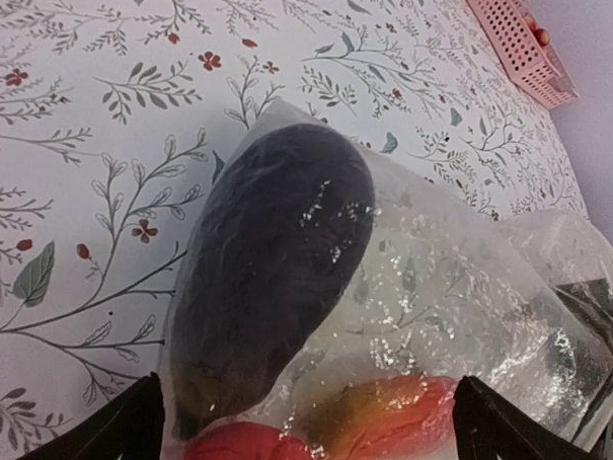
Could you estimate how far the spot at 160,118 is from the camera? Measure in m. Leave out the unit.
0.179
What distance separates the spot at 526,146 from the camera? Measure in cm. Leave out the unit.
43.5
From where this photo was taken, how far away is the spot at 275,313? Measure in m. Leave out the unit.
0.105
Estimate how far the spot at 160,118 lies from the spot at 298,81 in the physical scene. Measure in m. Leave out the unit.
0.108
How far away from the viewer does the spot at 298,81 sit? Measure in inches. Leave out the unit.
9.4
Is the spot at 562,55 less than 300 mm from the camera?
No.
